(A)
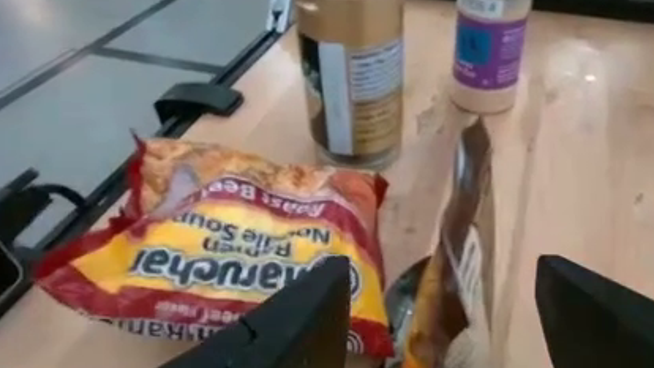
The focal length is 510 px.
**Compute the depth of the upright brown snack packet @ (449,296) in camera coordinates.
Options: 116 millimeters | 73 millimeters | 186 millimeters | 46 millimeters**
116 millimeters

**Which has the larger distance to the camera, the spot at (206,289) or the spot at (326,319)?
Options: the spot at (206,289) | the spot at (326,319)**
the spot at (206,289)

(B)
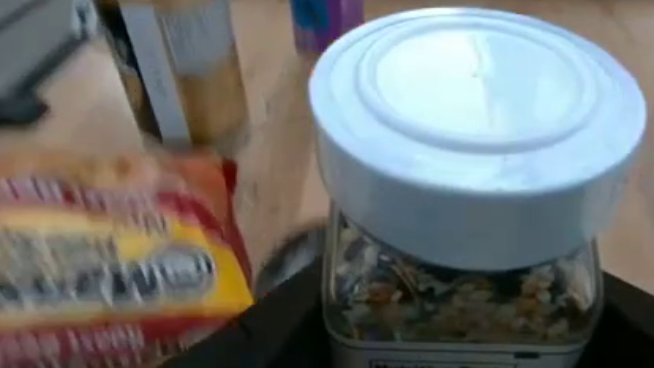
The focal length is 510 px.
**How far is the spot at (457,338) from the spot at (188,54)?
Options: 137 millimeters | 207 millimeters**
207 millimeters

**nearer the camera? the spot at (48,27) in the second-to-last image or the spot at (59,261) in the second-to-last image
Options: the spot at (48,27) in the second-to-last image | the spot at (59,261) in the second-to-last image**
the spot at (59,261) in the second-to-last image

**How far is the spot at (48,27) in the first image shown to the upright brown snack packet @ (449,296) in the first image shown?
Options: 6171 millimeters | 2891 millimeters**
2891 millimeters

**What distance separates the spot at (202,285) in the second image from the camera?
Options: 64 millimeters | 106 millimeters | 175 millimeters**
175 millimeters

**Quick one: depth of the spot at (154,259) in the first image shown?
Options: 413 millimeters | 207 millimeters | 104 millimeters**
207 millimeters

